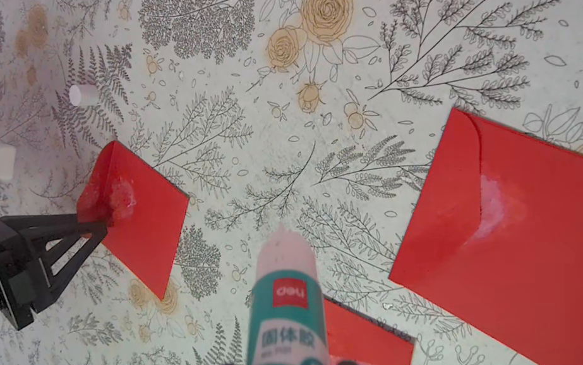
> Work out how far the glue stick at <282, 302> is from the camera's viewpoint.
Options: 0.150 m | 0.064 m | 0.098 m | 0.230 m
0.098 m
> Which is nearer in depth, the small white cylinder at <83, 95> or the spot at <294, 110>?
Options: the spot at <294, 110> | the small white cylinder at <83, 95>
the spot at <294, 110>
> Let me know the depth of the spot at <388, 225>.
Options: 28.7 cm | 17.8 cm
28.7 cm
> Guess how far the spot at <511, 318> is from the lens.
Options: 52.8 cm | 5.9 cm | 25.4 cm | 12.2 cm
25.4 cm
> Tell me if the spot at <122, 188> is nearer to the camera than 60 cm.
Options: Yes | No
Yes
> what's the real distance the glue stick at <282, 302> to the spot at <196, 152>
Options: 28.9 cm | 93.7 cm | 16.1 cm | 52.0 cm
28.9 cm
